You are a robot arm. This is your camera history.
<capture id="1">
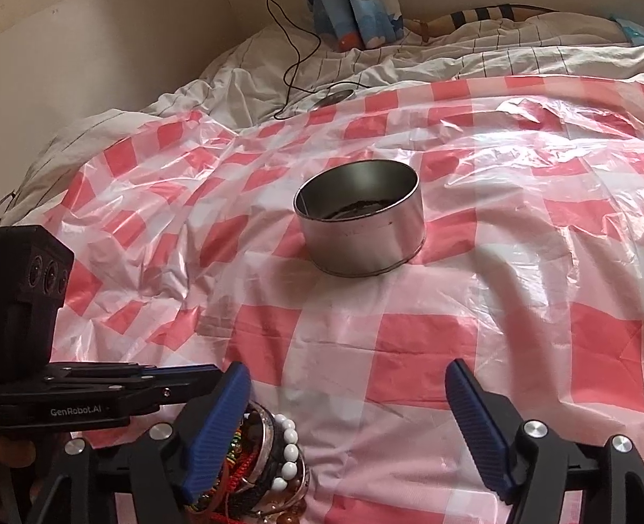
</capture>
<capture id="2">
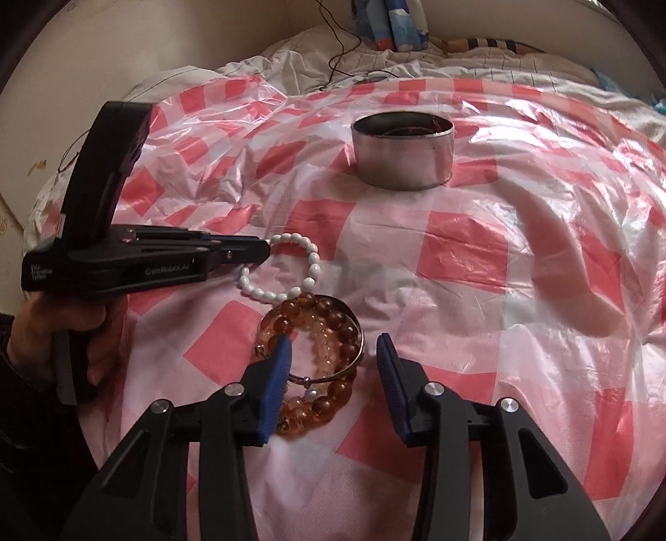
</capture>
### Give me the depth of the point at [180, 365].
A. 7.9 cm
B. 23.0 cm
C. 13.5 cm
C. 13.5 cm

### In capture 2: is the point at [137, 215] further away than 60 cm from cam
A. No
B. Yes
A. No

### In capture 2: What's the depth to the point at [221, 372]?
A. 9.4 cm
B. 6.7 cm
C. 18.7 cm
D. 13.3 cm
D. 13.3 cm

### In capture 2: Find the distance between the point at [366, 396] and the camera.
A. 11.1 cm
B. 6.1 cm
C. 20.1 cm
A. 11.1 cm

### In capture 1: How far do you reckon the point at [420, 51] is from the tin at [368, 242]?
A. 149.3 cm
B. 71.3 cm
B. 71.3 cm

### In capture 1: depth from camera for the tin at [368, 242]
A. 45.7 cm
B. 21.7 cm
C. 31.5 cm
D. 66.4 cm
B. 21.7 cm

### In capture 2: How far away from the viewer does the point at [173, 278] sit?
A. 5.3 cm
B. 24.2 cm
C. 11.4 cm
C. 11.4 cm

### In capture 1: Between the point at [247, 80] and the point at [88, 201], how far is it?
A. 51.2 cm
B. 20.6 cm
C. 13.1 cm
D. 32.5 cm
A. 51.2 cm

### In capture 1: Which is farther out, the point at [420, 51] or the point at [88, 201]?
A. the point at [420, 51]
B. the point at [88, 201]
A. the point at [420, 51]

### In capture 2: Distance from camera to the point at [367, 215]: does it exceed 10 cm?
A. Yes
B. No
A. Yes

